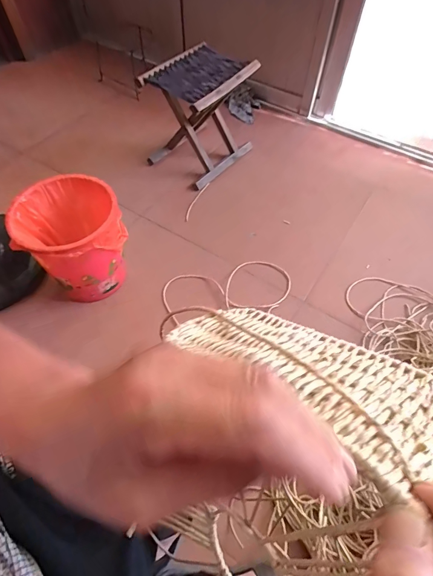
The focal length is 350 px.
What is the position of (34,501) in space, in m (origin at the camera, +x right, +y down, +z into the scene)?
(-0.189, 0.223, 0.368)

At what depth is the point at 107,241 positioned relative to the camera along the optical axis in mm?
839

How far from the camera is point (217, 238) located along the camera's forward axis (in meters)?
1.156

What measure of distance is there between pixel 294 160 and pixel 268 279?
0.605 m

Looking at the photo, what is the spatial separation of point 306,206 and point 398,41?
0.716 meters

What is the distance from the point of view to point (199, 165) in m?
1.316

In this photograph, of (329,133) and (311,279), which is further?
(329,133)

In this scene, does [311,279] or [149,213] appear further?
[149,213]

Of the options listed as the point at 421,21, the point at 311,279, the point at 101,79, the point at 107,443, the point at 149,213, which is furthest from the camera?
the point at 101,79

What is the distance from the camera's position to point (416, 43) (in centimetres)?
135.1

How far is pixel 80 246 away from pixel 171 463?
698mm

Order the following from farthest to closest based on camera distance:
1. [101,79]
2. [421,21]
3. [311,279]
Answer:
[101,79] > [421,21] > [311,279]

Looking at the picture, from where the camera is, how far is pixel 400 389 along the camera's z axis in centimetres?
24.3

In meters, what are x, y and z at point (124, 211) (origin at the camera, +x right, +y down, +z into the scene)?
(-0.295, -0.244, 1.130)

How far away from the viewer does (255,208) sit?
1.161 meters

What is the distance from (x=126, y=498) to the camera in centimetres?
15.3

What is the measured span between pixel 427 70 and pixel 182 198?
1.163m

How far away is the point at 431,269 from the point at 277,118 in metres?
0.889

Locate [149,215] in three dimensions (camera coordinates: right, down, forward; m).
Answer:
(-0.220, -0.236, 1.153)

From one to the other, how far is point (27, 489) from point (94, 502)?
0.282 meters

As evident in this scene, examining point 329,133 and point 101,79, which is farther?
point 101,79

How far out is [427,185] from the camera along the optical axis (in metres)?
1.287

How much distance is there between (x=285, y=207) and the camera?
3.954 feet
